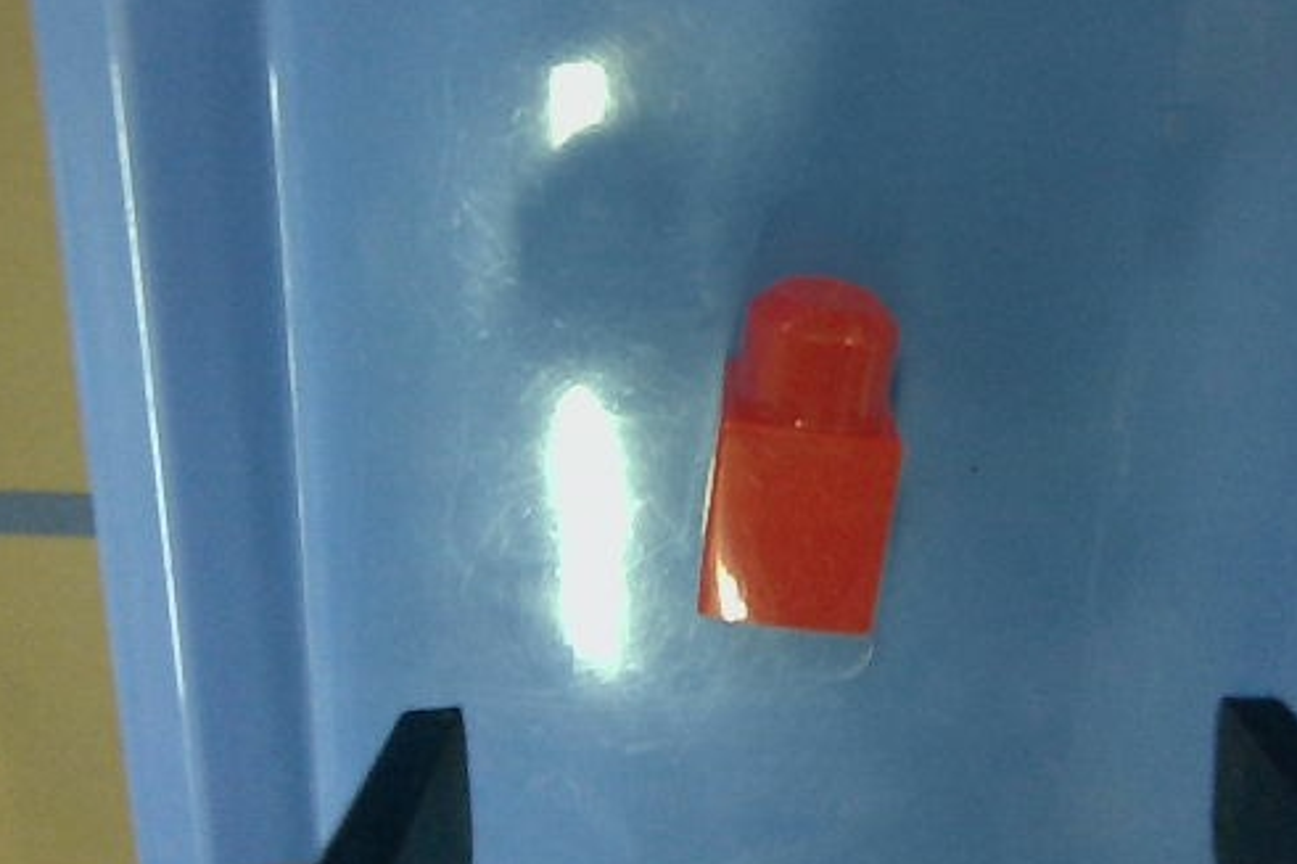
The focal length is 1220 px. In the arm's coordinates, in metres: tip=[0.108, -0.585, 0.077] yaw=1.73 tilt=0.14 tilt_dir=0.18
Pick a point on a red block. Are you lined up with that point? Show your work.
Red block: at (801, 484)
Spot straight below the gripper: (812, 555)
Error right in the picture ≈ -0.002 m
Error up in the picture ≈ 0.013 m
Picture right, in the arm's axes = (cos(yaw), sin(yaw)) = (cos(1.73), sin(1.73)) = (-0.159, 0.987)
Picture up, in the arm's axes = (-sin(yaw), cos(yaw)) = (-0.987, -0.159)
Move = error right × picture right + error up × picture up = -0.002 × (-0.159, 0.987) + 0.013 × (-0.987, -0.159) = (-0.013, -0.004) m
Target = tip + move = (0.108, -0.585) + (-0.013, -0.004) = (0.095, -0.589) m
Distance to move = √((-0.013)² + (-0.004)²) = 0.014 m
Lined up (within 0.02 m)? 0.014 < 0.02, so yes
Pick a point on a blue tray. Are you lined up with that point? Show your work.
Blue tray: at (128, 310)
Spot straight below the gripper: (812, 555)
Error right in the picture ≈ -0.111 m
Error up in the picture ≈ 0.044 m
Picture right, in the arm's axes = (cos(yaw), sin(yaw)) = (cos(1.73), sin(1.73)) = (-0.159, 0.987)
Picture up, in the arm's axes = (-sin(yaw), cos(yaw)) = (-0.987, -0.159)
Move = error right × picture right + error up × picture up = -0.111 × (-0.159, 0.987) + 0.044 × (-0.987, -0.159) = (-0.026, -0.117) m
Target = tip + move = (0.108, -0.585) + (-0.026, -0.117) = (0.082, -0.702) m
Distance to move = √((-0.026)² + (-0.117)²) = 0.120 m
Lined up (within 0.02 m)? 0.120 ≥ 0.02, so no
